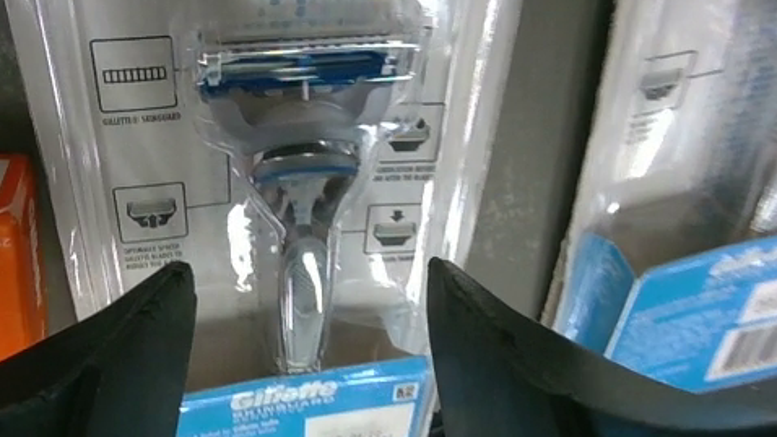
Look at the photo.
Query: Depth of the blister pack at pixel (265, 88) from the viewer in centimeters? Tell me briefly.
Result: Approximately 13.0 cm.
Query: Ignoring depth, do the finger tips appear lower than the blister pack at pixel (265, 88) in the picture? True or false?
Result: True.
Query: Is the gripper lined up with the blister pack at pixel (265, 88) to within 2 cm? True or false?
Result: False.
